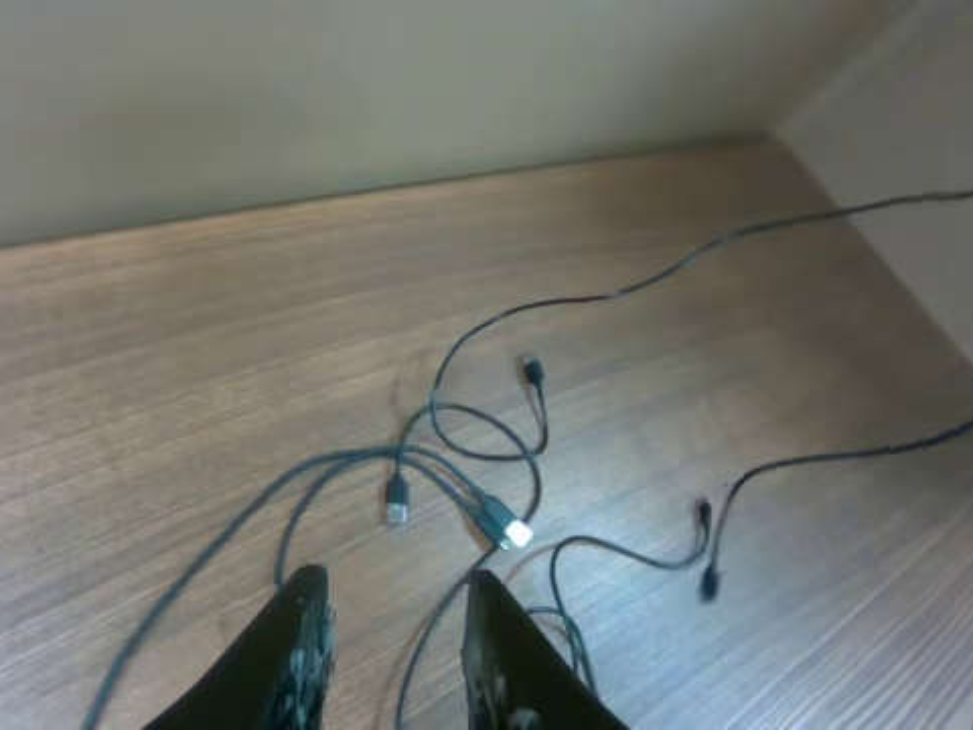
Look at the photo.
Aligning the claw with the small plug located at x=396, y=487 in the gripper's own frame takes 0.006 metres to the left and 0.205 metres down.
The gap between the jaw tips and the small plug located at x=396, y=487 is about 0.366 metres.
